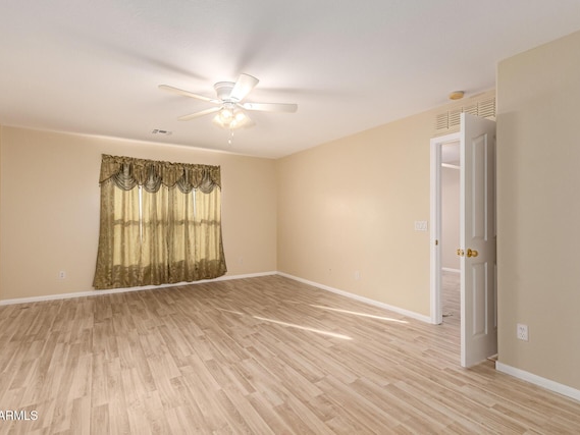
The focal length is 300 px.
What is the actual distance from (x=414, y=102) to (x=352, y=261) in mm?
2542

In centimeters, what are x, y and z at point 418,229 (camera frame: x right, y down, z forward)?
(168, 16, 386)

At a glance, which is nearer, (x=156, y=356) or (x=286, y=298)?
(x=156, y=356)

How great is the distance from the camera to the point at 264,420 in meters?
1.93

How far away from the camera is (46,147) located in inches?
186

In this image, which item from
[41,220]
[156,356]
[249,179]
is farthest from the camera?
[249,179]

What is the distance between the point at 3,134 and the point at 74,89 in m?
2.50

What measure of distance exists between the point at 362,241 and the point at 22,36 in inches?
171

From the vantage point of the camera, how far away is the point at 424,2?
1.83 meters

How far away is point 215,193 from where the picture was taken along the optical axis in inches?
240

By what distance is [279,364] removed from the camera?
2676 millimetres

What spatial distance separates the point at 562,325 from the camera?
2223 millimetres

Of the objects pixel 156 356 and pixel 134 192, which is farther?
pixel 134 192

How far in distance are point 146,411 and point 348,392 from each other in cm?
143

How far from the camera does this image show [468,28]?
2.09 meters

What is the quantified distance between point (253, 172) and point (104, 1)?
483cm

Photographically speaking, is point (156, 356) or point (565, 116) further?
point (156, 356)

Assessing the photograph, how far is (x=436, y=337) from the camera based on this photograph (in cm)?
324

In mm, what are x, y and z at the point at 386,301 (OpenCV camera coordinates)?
(1400, 1208, 4266)

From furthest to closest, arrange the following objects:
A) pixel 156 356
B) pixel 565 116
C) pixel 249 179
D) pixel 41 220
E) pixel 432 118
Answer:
pixel 249 179, pixel 41 220, pixel 432 118, pixel 156 356, pixel 565 116

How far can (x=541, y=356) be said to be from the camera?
2320 mm

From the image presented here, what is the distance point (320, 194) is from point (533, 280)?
11.9ft

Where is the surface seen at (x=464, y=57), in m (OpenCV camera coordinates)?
(1.47, -1.35, 2.49)
